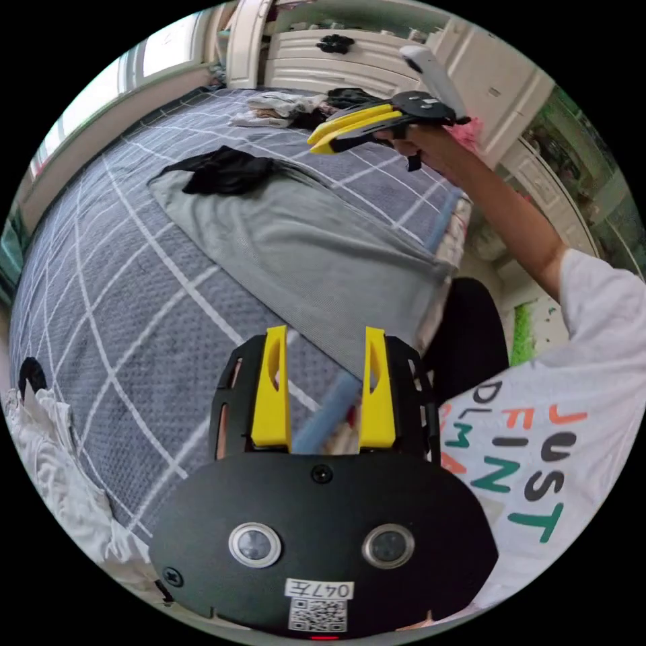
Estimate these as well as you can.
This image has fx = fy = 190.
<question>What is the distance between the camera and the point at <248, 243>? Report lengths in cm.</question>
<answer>26.8 centimeters</answer>
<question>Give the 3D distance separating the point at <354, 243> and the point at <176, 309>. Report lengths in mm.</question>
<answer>293 millimeters</answer>
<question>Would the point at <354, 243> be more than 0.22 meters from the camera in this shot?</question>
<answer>Yep</answer>
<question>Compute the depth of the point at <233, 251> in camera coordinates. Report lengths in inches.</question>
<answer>10.3 inches</answer>
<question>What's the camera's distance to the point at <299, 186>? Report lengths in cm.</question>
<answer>32.5 centimeters</answer>
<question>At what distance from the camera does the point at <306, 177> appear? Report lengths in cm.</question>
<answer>32.8 centimeters</answer>
